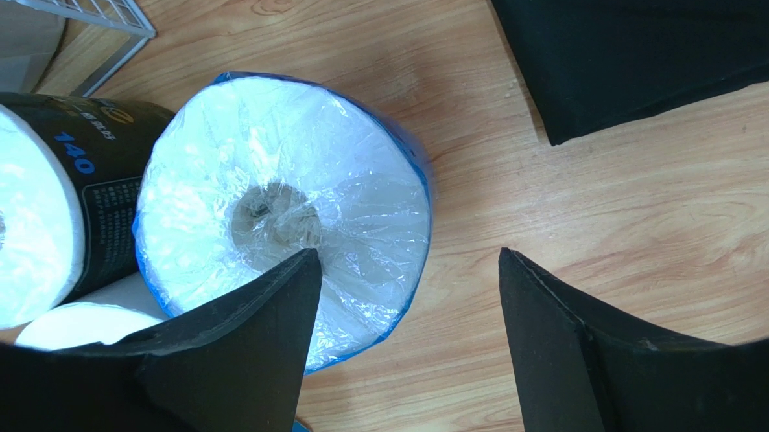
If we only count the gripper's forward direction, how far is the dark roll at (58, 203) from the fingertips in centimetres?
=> 2.3
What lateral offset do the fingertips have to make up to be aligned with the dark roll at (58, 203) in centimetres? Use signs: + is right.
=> -13.6
